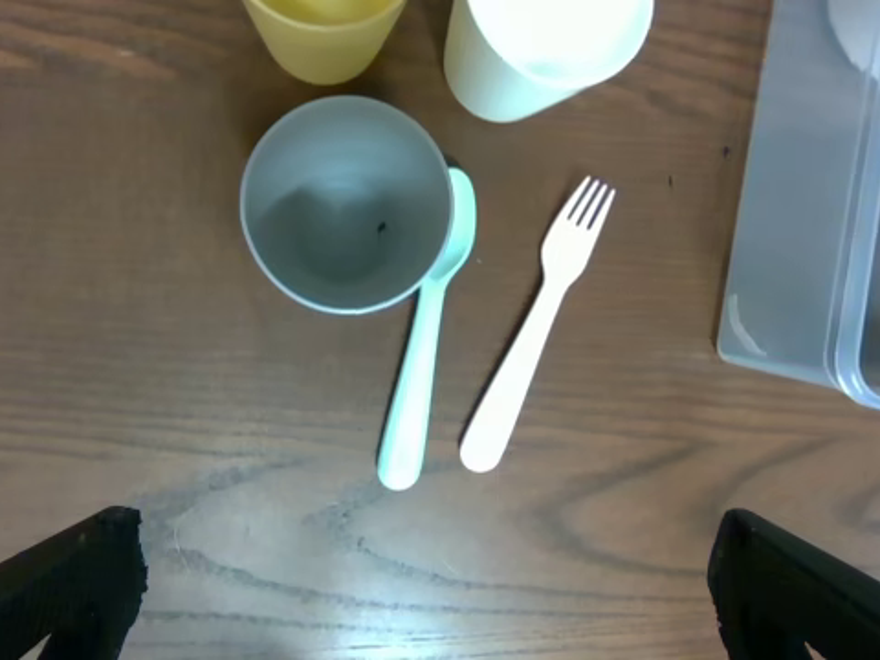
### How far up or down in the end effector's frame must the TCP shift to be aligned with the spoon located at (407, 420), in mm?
99 mm down

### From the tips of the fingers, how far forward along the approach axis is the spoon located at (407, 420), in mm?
about 178 mm

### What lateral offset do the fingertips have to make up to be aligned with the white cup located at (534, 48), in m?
0.044 m right

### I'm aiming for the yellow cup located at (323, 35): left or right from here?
left

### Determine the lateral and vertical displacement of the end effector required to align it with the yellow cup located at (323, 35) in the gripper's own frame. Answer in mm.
34 mm left, 74 mm up

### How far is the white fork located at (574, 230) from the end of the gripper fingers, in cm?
about 24.6 cm

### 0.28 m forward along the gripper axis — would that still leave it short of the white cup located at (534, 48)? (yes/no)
no

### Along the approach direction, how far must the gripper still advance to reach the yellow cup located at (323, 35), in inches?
about 6.8 in

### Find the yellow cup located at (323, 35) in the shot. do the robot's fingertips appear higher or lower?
lower

